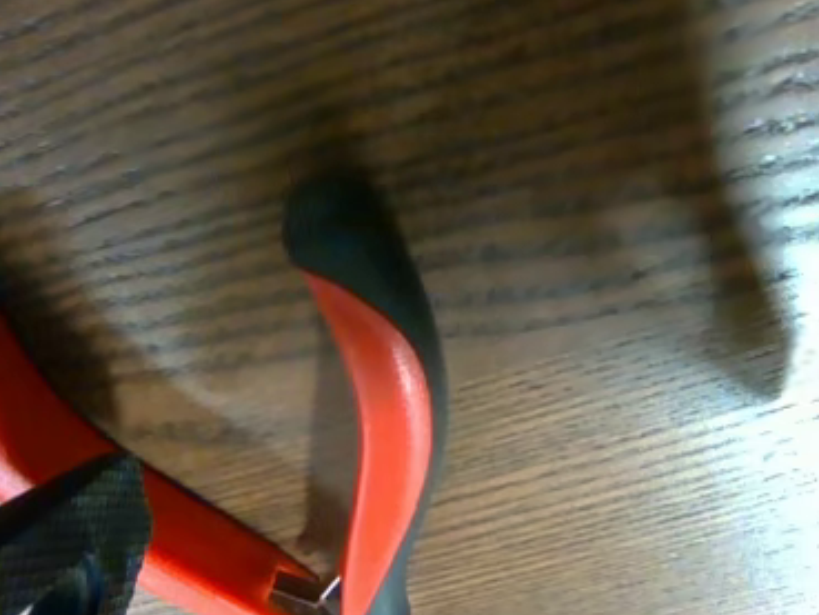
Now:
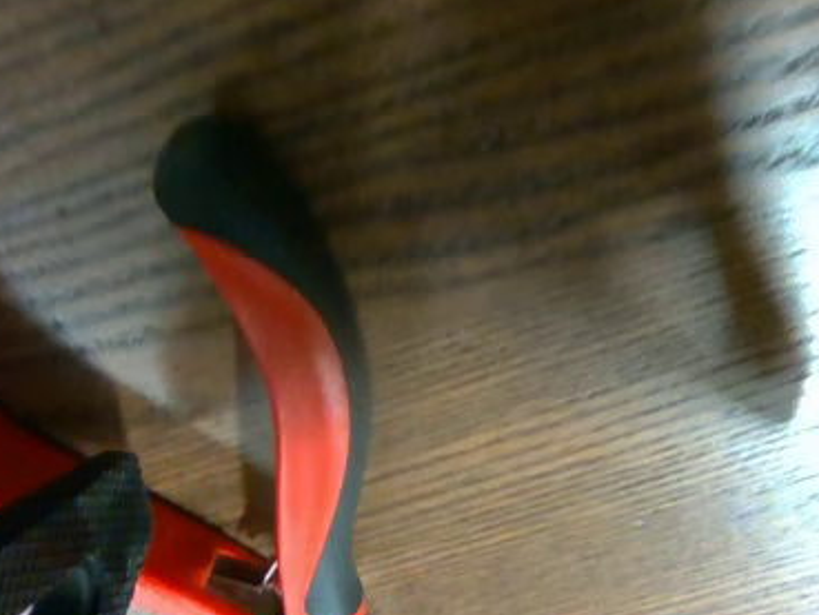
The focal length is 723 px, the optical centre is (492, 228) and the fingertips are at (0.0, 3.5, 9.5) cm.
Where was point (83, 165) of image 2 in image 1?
[199, 203]
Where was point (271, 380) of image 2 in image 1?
[363, 411]
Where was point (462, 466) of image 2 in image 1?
[515, 495]
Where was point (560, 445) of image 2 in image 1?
[609, 479]
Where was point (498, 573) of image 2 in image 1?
[535, 598]
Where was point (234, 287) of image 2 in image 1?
[341, 323]
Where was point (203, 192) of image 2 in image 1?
[325, 239]
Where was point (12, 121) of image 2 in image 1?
[141, 160]
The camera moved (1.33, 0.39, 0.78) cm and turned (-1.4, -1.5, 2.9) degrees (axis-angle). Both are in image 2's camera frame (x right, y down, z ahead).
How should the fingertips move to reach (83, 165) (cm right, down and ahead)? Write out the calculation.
Match in image 1: (199, 203)
Lens distortion: small
Without the rotation = (199, 203) rotated by (1.4, 1.5, -2.9) degrees = (219, 200)
Shift in x = 219 - 83 = 136 px
Pixels from centre = 219 - 492 = -273 px
Depth = (focal length * move right - pixels from centre * move ahead) / shift = (723 * 1.33 - (-273) * 0.78) / 136 = (961.59 - (-212.94)) / 136 = 1174.53 / 136 = 8.6 cm
Right of the camera = (x - centre x) * depth / focal length = (83 - 492) * 8.6 / 723 = -4.9 cm
Down from the camera = (y - centre y) * depth / focal length = (165 - 228) * 8.6 / 723 = -0.7 cm
From the fingertips = (right, down, depth) - fingertips = (-4.9, -0.7, 8.6) - (0.0, 3.5, 9.5) = (-4.9, -4.2, -0.9) cm
If I closed now, would that point be between the fingertips? no
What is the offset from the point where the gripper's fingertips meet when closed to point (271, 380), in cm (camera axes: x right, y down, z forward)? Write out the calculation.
Match in image 1: (363, 411)
Lens distortion: small
Without the rotation = (363, 411) rotated by (1.4, 1.5, -2.9) degrees = (392, 397)
Shift in x = 392 - 271 = 121 px
Pixels from centre = 392 - 492 = -100 px
Depth = (focal length * move right - pixels from centre * move ahead) / shift = (723 * 1.33 - (-100) * 0.78) / 121 = (961.59 - (-78)) / 121 = 1039.59 / 121 = 8.6 cm
Right of the camera = (x - centre x) * depth / focal length = (271 - 492) * 8.6 / 723 = -2.6 cm
Down from the camera = (y - centre y) * depth / focal length = (380 - 228) * 8.6 / 723 = 1.8 cm
From the fingertips = (right, down, depth) - fingertips = (-2.6, 1.8, 8.6) - (0.0, 3.5, 9.5) = (-2.6, -1.7, -0.9) cm
If I closed now, would that point be between the fingertips? no
